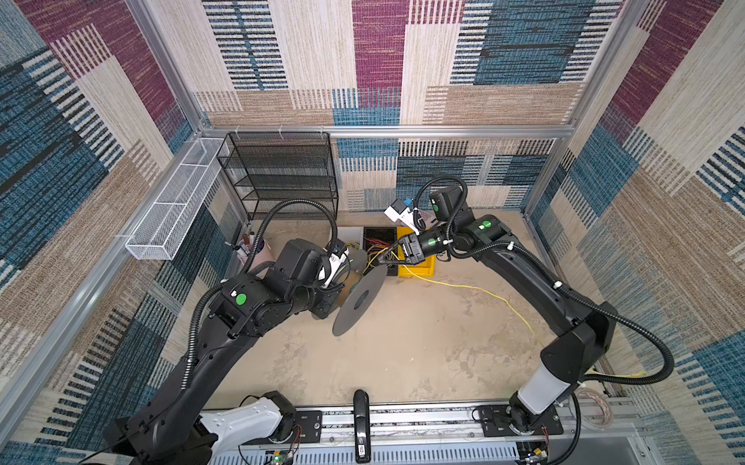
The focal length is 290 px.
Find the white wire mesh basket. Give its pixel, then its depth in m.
(162, 231), 0.718 m
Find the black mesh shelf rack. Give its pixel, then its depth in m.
(262, 166), 1.085 m
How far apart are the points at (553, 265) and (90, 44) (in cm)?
144.1
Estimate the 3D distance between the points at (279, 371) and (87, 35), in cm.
87.3
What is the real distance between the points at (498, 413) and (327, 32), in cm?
107.9
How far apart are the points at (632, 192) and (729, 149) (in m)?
0.22
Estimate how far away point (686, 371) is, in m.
0.64
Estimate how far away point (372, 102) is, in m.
0.92
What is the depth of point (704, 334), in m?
0.60
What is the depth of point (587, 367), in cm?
46.6
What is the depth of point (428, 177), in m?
1.16
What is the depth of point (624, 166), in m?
0.79
